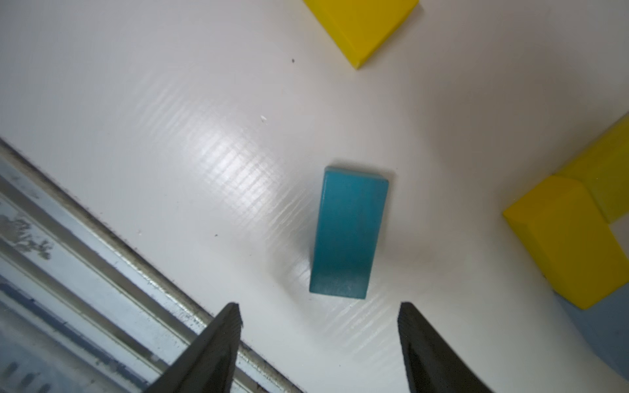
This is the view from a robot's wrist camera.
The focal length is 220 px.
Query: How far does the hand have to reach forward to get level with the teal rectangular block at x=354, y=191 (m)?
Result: Estimated 0.032 metres.
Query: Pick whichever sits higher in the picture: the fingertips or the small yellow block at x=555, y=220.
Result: The small yellow block at x=555, y=220 is higher in the picture.
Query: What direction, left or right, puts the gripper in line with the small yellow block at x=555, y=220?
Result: For the small yellow block at x=555, y=220, it's right.
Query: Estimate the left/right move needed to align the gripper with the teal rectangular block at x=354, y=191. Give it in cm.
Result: About 1.8 centimetres to the right.
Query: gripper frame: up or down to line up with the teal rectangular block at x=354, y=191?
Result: It's up in the gripper's frame.
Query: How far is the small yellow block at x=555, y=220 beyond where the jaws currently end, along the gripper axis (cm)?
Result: Around 2.5 centimetres to go.
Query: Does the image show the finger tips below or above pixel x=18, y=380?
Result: In the image, the finger tips are above pixel x=18, y=380.
